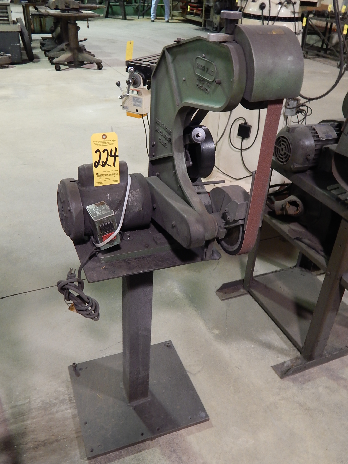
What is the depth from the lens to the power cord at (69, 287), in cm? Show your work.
Opposite edges: (94, 246), (95, 321)
True span across the line of sight: about 21.4 cm
Apparent span = sqrt((95 - 94)^2 + (321 - 246)^2) = 75 px
Focal length: about 420 px
Depth = focal length * true span / apparent span = 420 * 21.4 / 75 = 119.8 cm
